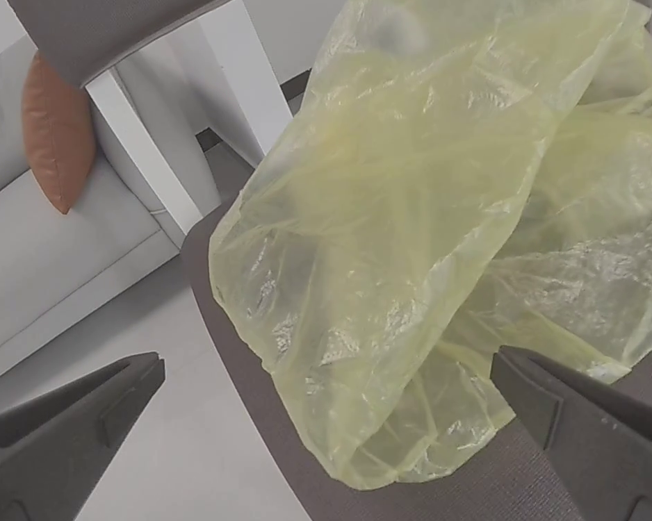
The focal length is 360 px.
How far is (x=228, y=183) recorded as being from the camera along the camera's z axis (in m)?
1.28

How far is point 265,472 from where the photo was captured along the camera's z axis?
2.004ft

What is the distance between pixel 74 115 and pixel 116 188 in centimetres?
19.5

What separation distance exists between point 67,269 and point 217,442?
0.50 metres

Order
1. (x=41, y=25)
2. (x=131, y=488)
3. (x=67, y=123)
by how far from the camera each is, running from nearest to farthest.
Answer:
1. (x=41, y=25)
2. (x=67, y=123)
3. (x=131, y=488)

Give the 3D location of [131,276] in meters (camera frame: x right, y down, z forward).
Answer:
(-0.496, 0.058, 0.868)

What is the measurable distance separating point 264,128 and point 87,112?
0.43 meters

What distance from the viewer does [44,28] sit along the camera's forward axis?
0.20 meters

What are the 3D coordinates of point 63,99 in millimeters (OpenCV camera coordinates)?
(-494, -276, 528)

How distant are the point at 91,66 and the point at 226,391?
674 mm

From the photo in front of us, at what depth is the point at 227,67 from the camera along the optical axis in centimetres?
74.3

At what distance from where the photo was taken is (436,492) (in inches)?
5.87

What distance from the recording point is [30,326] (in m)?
0.75

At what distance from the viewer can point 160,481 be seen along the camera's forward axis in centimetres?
64.4

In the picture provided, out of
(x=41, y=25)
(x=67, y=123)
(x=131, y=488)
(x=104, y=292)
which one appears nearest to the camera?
(x=41, y=25)

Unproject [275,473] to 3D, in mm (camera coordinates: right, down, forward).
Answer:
(-84, 378, 605)

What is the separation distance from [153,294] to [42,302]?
35.4 cm

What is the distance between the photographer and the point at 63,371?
3.045 ft

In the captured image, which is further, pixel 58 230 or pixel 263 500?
pixel 58 230

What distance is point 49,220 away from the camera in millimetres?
670

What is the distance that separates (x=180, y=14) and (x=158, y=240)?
2.216 feet

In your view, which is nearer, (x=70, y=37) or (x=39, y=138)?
(x=70, y=37)

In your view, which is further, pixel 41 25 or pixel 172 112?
pixel 172 112
